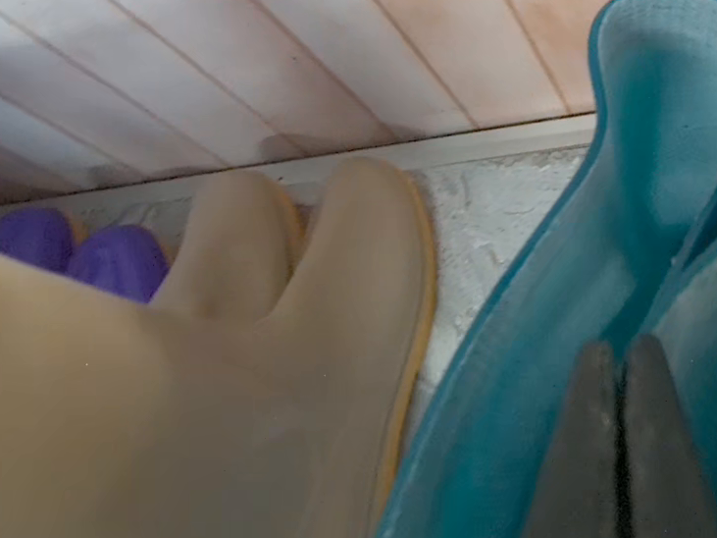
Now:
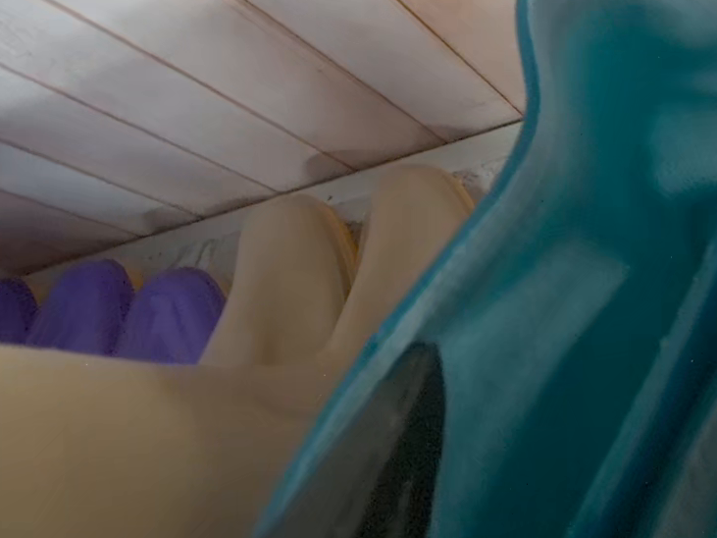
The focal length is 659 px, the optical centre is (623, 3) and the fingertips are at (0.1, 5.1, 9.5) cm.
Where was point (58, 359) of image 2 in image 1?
[67, 284]
